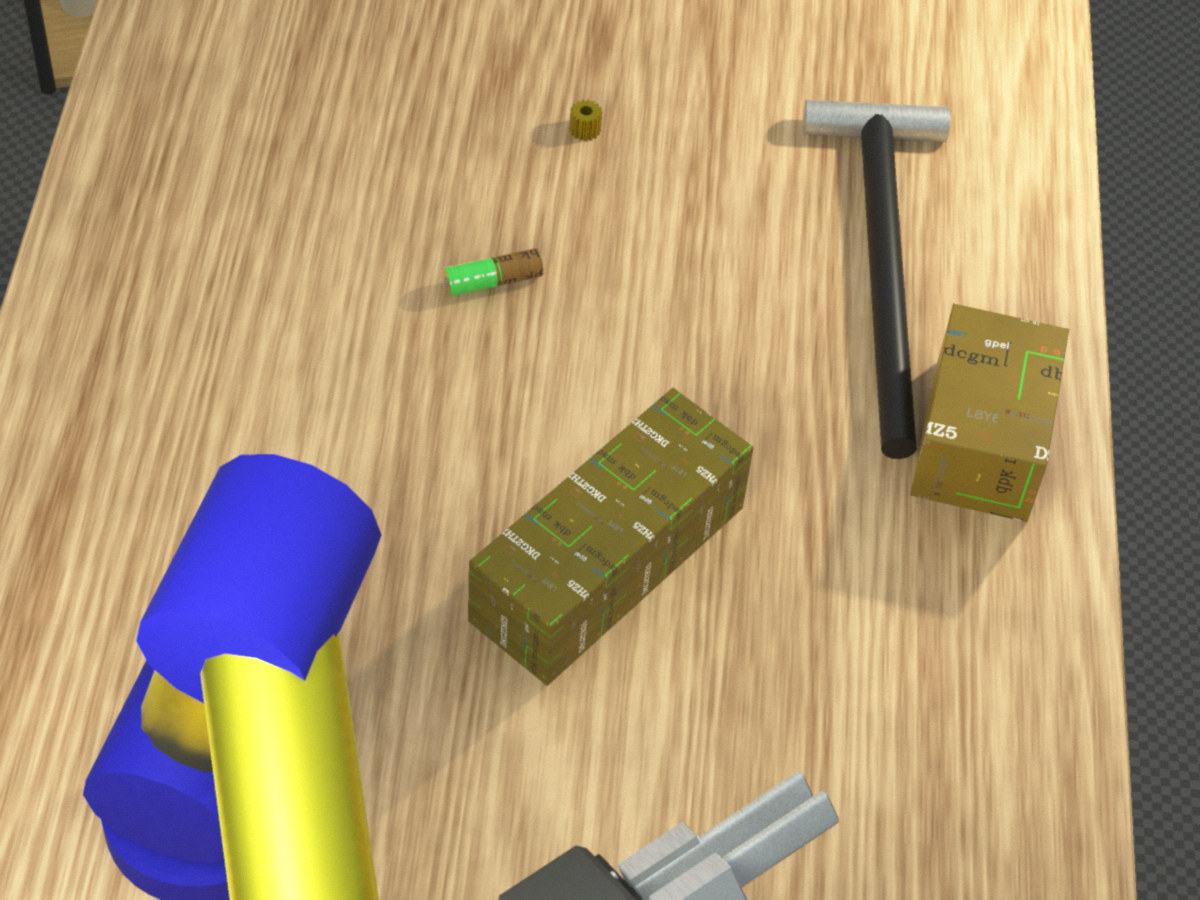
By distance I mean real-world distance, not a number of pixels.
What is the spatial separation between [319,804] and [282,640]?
82 millimetres

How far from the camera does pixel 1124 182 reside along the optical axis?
311.7 cm

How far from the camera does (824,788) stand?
58.72 inches

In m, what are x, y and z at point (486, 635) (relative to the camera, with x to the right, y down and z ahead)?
(-0.074, 0.121, 1.543)

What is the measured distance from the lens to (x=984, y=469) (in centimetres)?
158.8

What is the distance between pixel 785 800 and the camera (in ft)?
3.987

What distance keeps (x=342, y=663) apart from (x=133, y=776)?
18.6cm

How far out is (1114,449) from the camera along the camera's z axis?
9.357ft

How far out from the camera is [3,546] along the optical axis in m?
1.566

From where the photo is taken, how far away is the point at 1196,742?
2615 millimetres

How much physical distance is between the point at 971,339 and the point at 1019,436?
8.6cm

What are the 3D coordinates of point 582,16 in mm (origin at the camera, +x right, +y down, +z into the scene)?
(-14, -346, 1896)

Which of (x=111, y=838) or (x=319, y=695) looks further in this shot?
(x=111, y=838)

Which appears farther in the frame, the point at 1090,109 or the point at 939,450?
the point at 1090,109

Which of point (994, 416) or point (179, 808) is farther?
point (994, 416)

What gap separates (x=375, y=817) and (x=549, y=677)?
0.144 m

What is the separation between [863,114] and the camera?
181.2 cm
